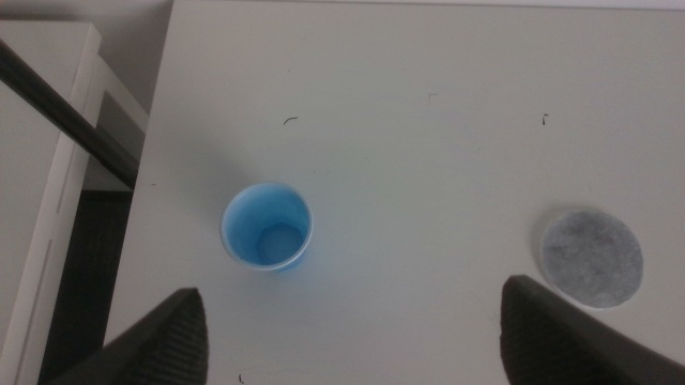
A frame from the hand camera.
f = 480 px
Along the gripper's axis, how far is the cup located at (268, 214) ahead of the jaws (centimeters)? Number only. 28.7
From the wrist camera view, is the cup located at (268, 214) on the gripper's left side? Yes
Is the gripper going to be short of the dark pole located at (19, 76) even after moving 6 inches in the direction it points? Yes
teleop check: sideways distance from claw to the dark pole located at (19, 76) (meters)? left 0.213
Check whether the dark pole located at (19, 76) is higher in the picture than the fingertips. Yes
